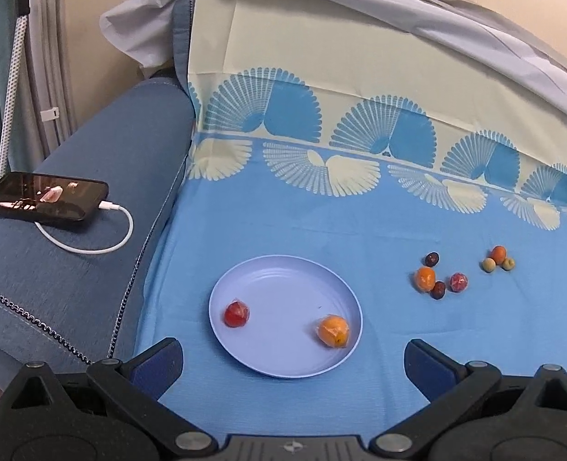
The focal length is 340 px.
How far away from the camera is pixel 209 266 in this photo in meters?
0.50

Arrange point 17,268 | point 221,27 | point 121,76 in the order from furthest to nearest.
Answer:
point 121,76 > point 221,27 > point 17,268

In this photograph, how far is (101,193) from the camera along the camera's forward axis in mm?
341

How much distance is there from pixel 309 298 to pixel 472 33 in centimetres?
73.1

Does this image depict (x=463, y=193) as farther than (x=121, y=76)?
No

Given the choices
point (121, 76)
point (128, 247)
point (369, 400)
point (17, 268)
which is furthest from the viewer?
point (121, 76)

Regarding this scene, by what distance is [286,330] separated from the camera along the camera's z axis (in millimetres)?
426

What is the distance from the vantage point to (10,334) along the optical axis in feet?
0.68

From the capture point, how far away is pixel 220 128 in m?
0.74

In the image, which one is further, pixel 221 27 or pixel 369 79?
pixel 369 79

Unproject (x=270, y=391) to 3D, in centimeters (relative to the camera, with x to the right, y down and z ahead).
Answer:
(-1.6, 18.2, 35.7)

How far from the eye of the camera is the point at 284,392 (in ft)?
1.18

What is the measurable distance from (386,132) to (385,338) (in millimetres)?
526

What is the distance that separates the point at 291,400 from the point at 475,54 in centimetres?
83.2

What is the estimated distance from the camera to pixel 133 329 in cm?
36.9

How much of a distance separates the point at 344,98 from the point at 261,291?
502 mm

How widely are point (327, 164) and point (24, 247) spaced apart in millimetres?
636

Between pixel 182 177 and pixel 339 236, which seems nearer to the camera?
pixel 339 236

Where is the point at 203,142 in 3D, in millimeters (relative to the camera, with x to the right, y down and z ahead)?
(-179, -198, 735)

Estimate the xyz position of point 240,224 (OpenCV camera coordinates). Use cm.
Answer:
(-7.4, -1.0, 58.9)

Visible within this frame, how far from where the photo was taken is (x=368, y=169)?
2.544 ft

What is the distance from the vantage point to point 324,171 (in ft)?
2.46

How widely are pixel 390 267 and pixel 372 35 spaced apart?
0.52 metres
